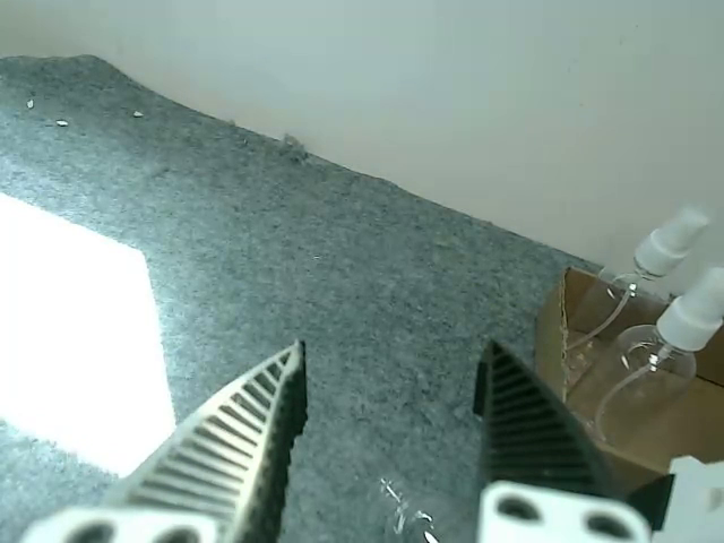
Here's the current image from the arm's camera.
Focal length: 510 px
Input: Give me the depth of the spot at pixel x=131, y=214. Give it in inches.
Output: About 18.5 inches.
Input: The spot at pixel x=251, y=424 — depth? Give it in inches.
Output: About 3.8 inches.
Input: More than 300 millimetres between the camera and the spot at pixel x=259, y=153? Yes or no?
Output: Yes.
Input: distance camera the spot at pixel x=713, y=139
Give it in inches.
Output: About 18.7 inches.
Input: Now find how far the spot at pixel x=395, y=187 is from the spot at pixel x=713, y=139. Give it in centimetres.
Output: About 30.9 centimetres.
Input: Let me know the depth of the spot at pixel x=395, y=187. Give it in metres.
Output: About 0.583 metres.
